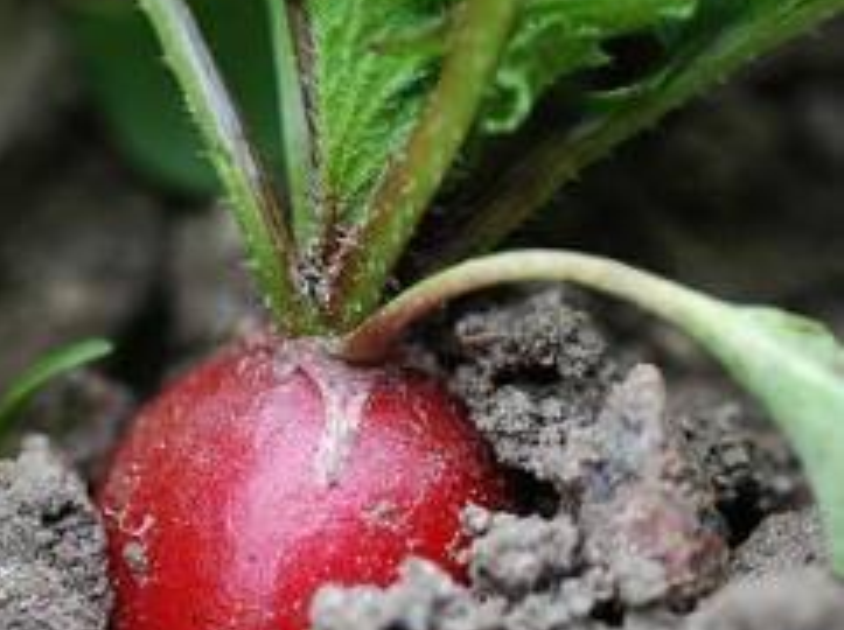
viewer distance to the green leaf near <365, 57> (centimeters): 24.6
